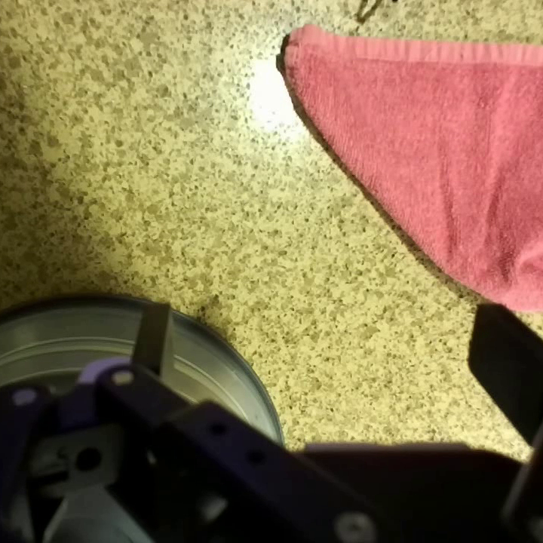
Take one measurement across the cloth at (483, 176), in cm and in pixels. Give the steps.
Actual span ≈ 15.7 cm
Opposite edges: (475, 291), (494, 44)
Span in the image = √((494 − 475)² + (291 − 44)²) = 248 px
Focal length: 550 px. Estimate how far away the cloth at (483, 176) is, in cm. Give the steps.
Distance = focal length × actual span / span in the image = 550 × 15.7 / 248 = 34.8 cm
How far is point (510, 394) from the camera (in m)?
0.141
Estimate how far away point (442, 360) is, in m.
0.389
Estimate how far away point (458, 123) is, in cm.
35.2
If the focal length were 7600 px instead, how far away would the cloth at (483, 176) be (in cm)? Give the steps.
Distance = focal length × actual span / span in the image = 7600 × 15.7 / 248 = 481.1 cm
